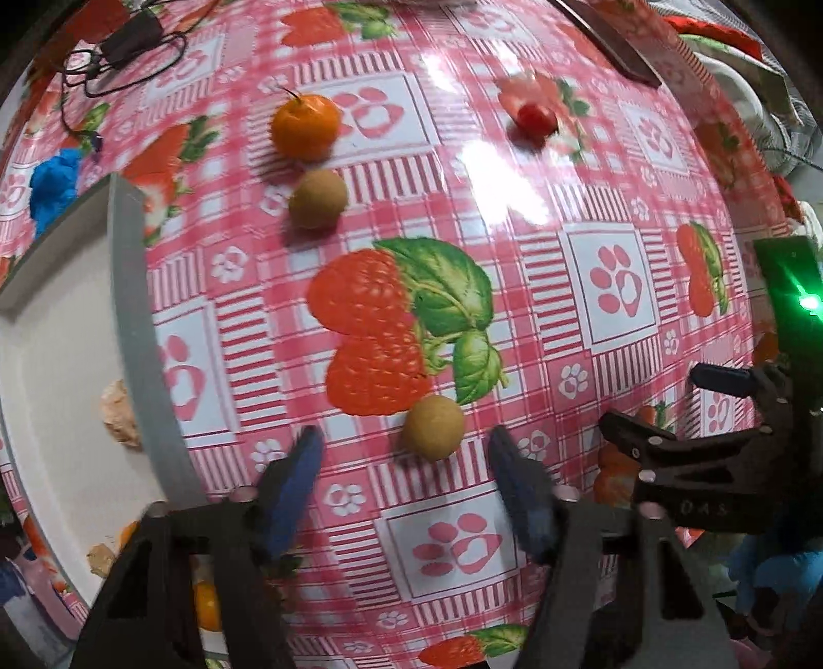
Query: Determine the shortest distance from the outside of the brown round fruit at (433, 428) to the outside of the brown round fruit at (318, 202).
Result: approx. 81 millimeters
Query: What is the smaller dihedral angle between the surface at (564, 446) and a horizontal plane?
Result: approx. 0°
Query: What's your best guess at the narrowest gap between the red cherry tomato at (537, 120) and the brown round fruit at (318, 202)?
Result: approx. 111 millimeters
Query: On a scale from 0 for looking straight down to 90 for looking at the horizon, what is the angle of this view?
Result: approx. 7°
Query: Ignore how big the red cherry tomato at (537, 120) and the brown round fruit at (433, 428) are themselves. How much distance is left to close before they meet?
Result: approx. 153 millimeters
